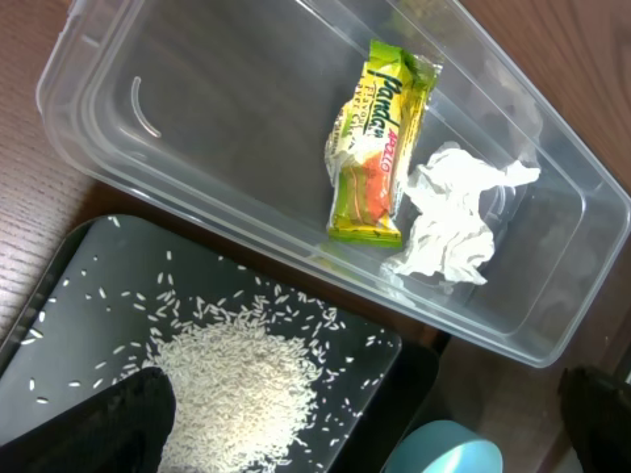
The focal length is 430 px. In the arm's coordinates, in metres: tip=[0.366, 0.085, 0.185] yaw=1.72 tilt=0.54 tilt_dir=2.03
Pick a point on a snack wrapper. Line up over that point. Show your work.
Snack wrapper: at (373, 137)
Where the gripper would land: (206, 212)
Offset right in the picture ≈ 0.091 m
Offset up in the picture ≈ 0.042 m
Picture right, in the arm's axes = (cos(yaw), sin(yaw)) = (cos(1.72), sin(1.72)) = (-0.149, 0.989)
Picture up, in the arm's axes = (-sin(yaw), cos(yaw)) = (-0.989, -0.149)
Move = offset right × picture right + offset up × picture up = 0.091 × (-0.149, 0.989) + 0.042 × (-0.989, -0.149) = (-0.055, 0.084) m
New position = tip + move = (0.366, 0.085) + (-0.055, 0.084) = (0.311, 0.169) m
Length of the move = √((-0.055)² + 0.084²) = 0.100 m
Lined up before the move (within 0.02 m)? 0.100 ≥ 0.02, so no
